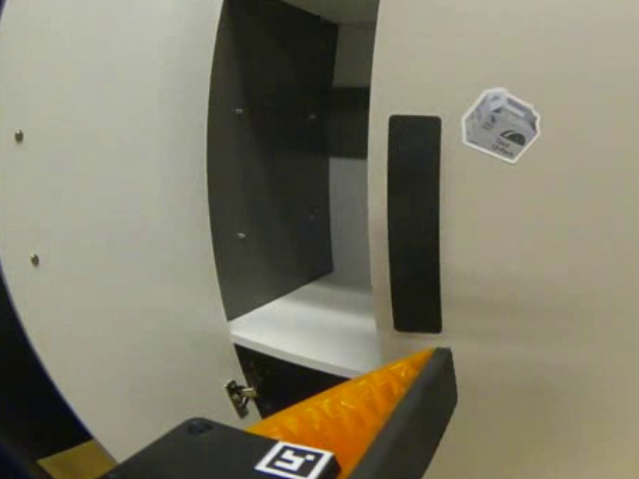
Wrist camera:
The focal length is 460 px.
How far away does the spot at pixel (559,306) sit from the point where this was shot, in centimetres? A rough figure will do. 28
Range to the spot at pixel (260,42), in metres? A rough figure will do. 0.50
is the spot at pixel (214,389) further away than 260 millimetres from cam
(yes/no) Yes
